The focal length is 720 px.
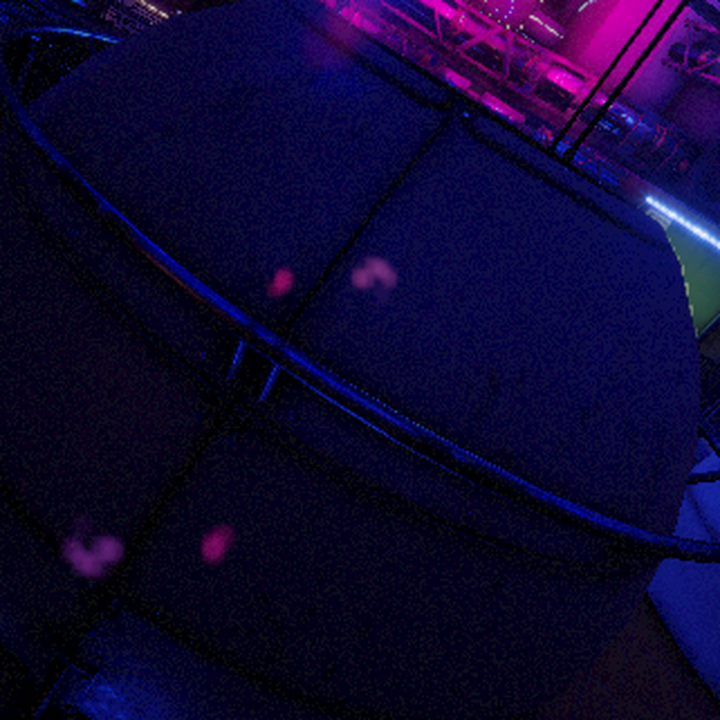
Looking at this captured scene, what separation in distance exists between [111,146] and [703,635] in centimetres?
1165

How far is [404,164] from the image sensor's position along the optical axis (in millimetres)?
4613

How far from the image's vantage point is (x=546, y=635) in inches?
200

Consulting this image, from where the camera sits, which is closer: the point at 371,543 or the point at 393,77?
the point at 371,543

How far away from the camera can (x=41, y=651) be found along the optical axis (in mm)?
4769

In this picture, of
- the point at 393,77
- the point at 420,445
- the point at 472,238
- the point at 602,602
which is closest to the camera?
the point at 420,445

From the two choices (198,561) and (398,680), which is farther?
(398,680)

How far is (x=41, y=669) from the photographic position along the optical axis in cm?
492

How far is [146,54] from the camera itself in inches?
208

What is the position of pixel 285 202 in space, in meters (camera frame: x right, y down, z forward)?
(-0.47, -0.94, 4.37)

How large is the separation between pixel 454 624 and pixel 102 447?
2.48 meters

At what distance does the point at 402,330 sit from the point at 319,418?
0.71 m

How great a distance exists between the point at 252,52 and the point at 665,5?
41.2m

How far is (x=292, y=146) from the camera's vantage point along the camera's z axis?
452cm

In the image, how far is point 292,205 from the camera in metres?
4.37

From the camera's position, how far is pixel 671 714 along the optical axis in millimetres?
10631

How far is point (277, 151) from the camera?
4.50m

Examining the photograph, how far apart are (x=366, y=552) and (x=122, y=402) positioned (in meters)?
1.73

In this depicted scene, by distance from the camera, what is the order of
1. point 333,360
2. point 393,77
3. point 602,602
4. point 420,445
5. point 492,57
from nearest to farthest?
point 420,445, point 333,360, point 393,77, point 602,602, point 492,57

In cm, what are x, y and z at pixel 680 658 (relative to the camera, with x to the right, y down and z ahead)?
(502, 481, 1219)

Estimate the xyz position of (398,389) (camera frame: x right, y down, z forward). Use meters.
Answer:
(0.19, 0.18, 4.25)

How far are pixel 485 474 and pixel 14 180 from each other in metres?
3.82
